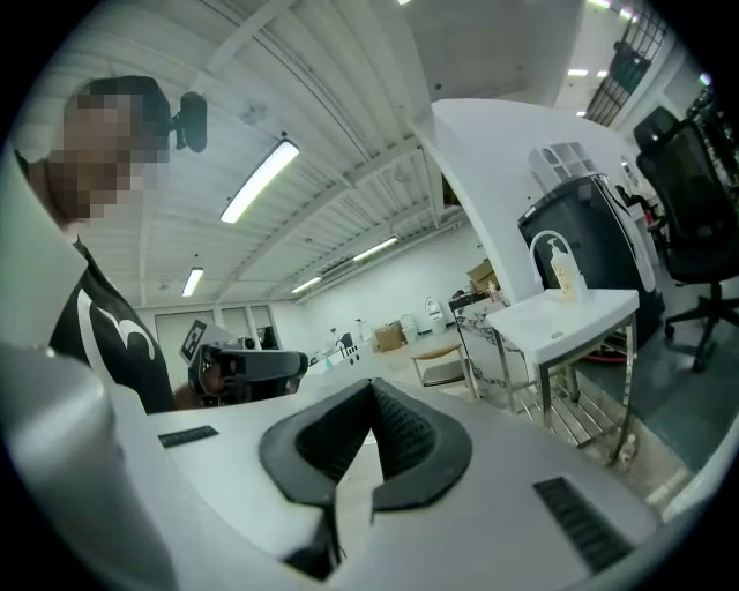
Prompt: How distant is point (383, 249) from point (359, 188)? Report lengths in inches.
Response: 101.4 in

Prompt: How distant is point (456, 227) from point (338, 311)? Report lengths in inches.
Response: 171.7 in

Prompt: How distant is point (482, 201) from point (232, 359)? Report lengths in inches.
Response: 63.1 in

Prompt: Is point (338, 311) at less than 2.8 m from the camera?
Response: no

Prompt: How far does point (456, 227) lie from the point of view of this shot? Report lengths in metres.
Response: 4.426 m

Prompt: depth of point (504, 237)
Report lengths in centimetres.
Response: 107.0 cm

